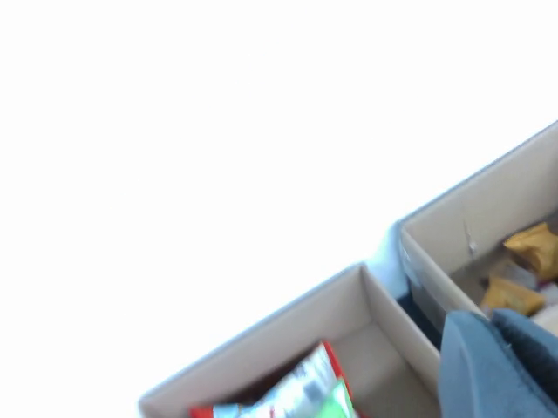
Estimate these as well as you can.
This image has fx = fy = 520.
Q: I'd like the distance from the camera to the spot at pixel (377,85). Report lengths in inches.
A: 18.6 inches from the camera.
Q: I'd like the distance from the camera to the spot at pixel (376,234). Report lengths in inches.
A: 24.5 inches from the camera.
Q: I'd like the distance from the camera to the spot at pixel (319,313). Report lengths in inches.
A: 25.5 inches from the camera.
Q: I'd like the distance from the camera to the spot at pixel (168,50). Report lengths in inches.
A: 14.6 inches from the camera.
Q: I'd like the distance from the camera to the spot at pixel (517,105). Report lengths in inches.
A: 23.0 inches from the camera.
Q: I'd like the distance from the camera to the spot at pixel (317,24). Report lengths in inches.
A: 16.0 inches from the camera.
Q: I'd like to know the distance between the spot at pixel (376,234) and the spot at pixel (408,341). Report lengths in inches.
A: It comes to 5.1 inches.
